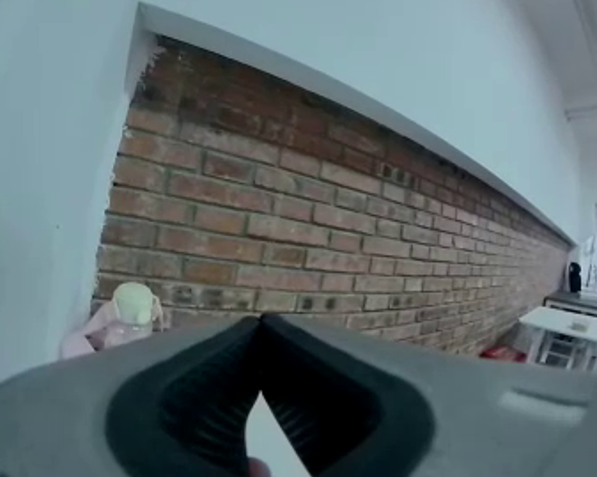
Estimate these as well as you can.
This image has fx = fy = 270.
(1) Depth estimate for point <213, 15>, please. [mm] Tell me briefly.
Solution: Maybe 338 mm.
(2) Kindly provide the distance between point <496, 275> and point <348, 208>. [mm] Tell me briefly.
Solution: roughly 1264 mm
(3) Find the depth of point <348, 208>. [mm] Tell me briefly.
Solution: Roughly 744 mm.
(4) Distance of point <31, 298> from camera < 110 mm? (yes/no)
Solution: no
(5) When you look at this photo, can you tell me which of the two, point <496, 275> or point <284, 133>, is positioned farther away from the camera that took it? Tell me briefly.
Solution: Farther: point <496, 275>
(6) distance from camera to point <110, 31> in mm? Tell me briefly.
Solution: Depth: 234 mm.
